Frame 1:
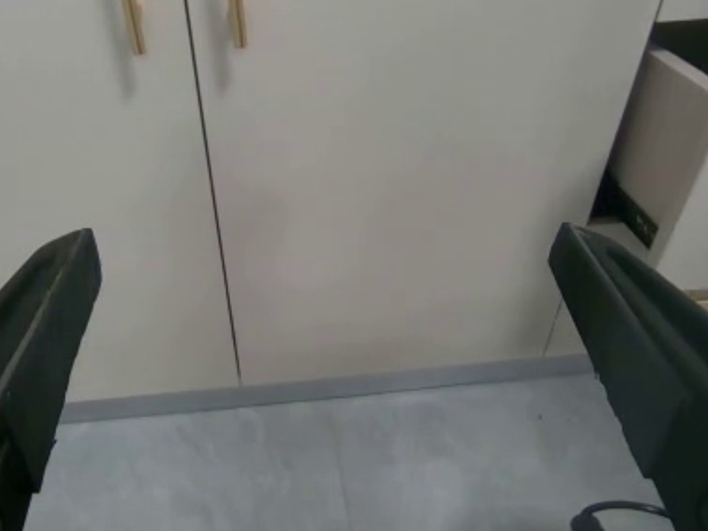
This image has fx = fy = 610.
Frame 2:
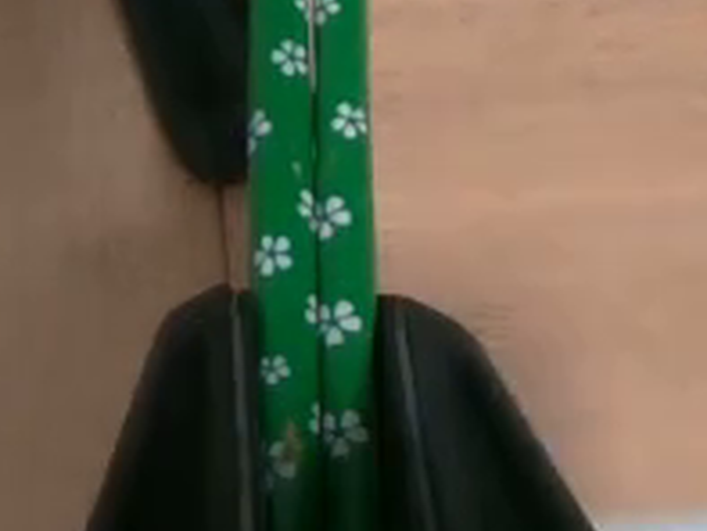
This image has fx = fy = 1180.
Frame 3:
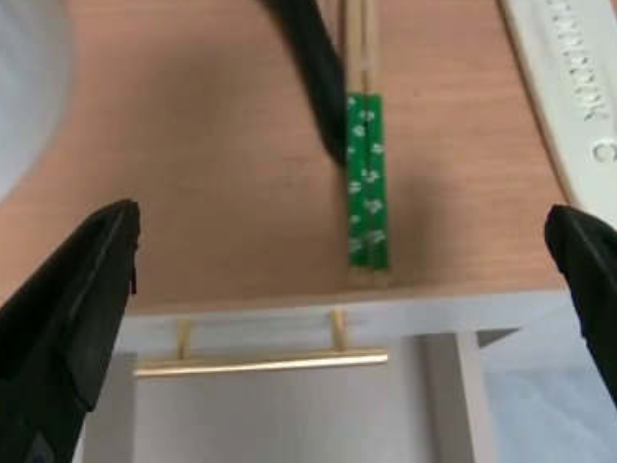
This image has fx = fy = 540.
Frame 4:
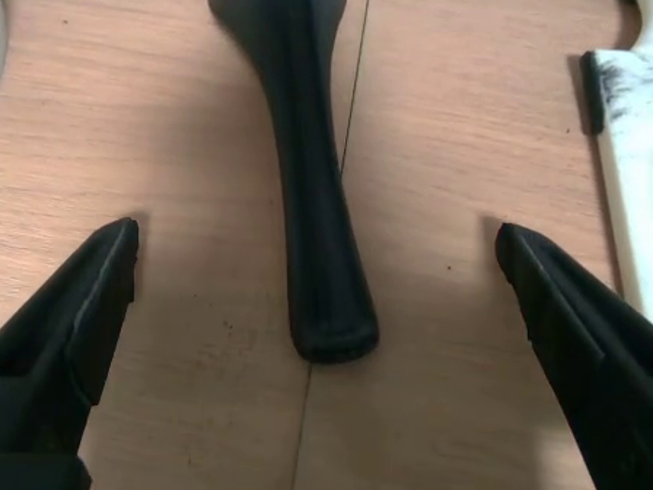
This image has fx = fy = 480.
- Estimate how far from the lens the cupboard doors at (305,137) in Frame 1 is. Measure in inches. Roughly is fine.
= 23
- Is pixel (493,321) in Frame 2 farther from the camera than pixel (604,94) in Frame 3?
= no
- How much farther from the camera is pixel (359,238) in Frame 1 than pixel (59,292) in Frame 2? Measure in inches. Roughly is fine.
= 19
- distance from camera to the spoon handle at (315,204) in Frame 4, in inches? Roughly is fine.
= 6
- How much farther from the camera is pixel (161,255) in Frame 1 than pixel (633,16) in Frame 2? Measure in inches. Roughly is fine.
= 16
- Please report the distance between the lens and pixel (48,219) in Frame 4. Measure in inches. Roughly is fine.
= 6
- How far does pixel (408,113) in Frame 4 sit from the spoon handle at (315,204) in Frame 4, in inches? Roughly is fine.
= 2
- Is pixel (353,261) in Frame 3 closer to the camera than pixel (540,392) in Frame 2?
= no
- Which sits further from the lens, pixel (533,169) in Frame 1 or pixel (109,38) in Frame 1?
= pixel (533,169) in Frame 1
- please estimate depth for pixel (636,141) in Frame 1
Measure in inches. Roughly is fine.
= 25
